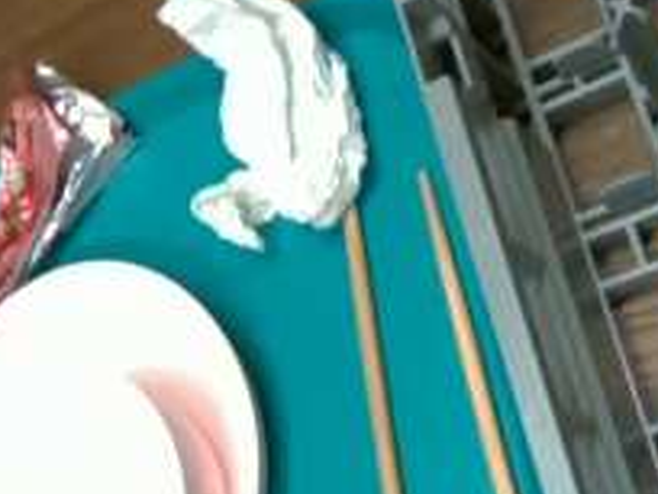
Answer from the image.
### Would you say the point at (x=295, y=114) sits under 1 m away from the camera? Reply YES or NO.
YES

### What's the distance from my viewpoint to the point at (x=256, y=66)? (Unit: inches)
17.0

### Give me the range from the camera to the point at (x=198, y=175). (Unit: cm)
47.7

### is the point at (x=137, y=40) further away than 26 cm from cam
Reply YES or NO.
YES

